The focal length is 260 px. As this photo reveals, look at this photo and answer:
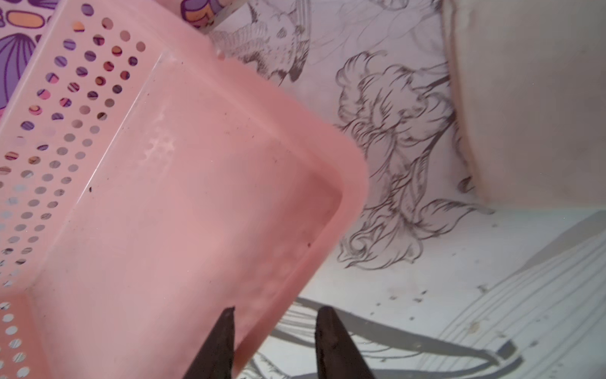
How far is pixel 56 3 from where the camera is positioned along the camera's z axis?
19.6 centimetres

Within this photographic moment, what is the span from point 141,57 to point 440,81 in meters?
0.226

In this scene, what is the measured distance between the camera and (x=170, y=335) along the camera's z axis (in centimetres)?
17.9

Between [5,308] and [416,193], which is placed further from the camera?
[5,308]

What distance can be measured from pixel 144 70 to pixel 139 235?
0.433 ft

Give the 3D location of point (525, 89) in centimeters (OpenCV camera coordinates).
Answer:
(11.5, -4.9, 14.3)

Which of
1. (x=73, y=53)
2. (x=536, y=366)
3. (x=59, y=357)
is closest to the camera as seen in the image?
(x=536, y=366)

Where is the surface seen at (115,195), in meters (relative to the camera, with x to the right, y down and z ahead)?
(-0.170, 0.005, 0.216)

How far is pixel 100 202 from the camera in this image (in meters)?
0.222

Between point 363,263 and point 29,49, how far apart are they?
35.0cm

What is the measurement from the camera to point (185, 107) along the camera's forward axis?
19.2cm

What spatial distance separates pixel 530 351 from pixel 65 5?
0.337m

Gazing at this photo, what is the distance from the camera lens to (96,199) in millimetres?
224

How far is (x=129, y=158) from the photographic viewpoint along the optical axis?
0.216m

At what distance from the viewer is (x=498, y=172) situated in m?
0.141

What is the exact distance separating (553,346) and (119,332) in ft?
0.891

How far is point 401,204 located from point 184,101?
0.172 metres

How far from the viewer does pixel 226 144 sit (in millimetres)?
174

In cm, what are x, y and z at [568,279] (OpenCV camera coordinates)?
(12.2, 3.9, 13.3)

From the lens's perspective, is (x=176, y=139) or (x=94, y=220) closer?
(x=176, y=139)

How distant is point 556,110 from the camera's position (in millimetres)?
138

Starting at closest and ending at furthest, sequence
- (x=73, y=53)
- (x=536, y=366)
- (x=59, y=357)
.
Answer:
(x=536, y=366)
(x=73, y=53)
(x=59, y=357)

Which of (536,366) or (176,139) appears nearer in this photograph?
(536,366)
